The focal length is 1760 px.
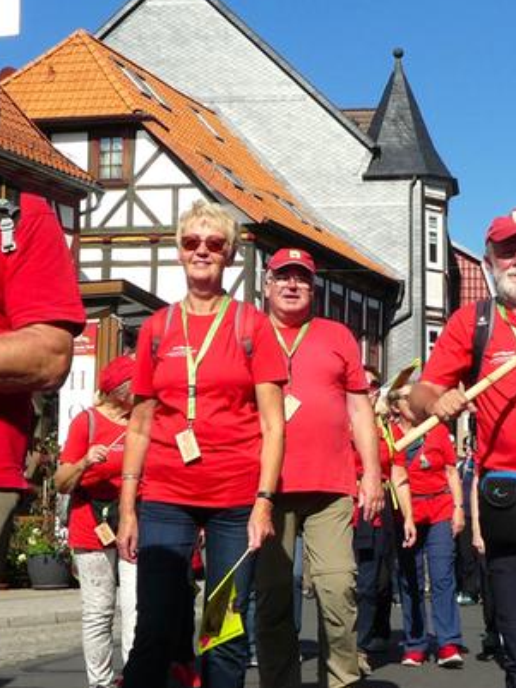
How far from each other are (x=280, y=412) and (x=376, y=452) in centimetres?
196

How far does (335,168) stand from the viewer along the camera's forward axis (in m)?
52.9

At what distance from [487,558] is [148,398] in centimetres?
142

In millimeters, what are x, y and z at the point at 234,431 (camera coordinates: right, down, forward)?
(-88, 323, 6537)

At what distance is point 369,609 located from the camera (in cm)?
1253

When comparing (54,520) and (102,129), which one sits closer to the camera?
(54,520)

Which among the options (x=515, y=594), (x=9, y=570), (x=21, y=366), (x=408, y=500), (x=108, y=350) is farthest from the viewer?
(x=108, y=350)

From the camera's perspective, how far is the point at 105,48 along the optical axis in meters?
43.8

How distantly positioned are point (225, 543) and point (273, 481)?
0.93 feet

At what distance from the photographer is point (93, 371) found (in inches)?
985

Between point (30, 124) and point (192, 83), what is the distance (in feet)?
62.5

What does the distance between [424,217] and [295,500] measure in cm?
4618

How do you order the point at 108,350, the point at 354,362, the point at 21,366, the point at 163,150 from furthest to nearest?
the point at 163,150, the point at 108,350, the point at 354,362, the point at 21,366

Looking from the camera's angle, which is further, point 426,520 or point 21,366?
point 426,520

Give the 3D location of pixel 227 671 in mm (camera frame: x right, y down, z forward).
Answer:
(-109, 1171, 6364)

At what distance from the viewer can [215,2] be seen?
171 feet

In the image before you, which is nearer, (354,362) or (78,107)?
(354,362)

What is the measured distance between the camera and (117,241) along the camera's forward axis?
1507 inches

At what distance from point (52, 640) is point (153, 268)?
2395cm

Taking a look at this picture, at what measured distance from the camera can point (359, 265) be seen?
47.9 meters

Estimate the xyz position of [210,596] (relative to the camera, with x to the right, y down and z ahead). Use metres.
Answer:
(-0.17, 0.90, 6.33)

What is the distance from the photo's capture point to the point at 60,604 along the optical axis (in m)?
17.3

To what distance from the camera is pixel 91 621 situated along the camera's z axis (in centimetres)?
915
